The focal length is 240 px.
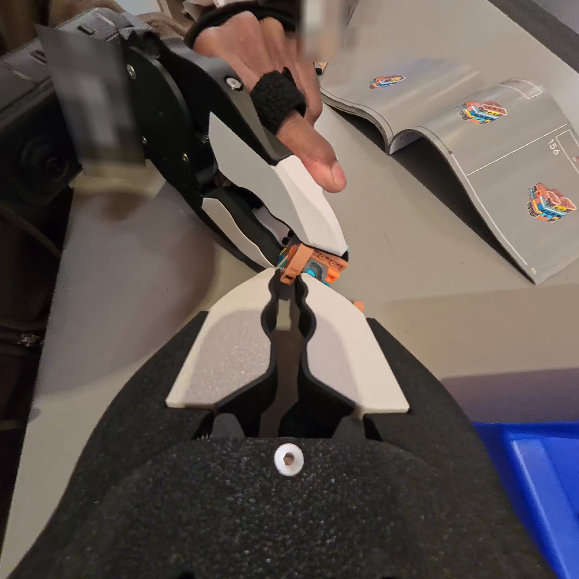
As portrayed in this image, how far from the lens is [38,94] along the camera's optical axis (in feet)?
0.329

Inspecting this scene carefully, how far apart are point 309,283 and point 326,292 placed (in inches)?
0.39

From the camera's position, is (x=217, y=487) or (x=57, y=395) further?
(x=57, y=395)

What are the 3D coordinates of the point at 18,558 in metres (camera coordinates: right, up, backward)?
(-0.158, -0.157, -0.141)

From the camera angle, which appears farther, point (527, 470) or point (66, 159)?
point (66, 159)

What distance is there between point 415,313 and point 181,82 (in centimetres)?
19.5

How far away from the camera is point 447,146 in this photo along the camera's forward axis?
0.643ft

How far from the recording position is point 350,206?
0.224 m

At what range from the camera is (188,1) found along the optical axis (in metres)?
0.328

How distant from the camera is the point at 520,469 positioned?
100mm

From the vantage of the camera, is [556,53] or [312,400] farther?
[556,53]

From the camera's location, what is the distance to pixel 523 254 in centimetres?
18.6

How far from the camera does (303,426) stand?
0.156 meters

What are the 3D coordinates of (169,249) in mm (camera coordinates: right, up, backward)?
(-109, 36, -221)

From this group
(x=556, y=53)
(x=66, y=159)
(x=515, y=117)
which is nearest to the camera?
(x=66, y=159)

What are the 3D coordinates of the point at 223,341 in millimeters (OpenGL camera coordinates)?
(-22, -18, -83)

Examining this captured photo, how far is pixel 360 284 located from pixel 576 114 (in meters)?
0.295

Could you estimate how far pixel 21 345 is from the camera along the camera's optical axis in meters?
0.184

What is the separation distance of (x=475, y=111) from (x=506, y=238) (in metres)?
0.115

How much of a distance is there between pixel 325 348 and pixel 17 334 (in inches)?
9.43

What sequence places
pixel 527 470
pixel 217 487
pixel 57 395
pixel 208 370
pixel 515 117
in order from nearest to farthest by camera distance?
pixel 217 487 < pixel 208 370 < pixel 527 470 < pixel 57 395 < pixel 515 117

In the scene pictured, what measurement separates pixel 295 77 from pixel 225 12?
4.7 centimetres

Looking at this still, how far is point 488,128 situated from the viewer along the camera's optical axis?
0.666 ft
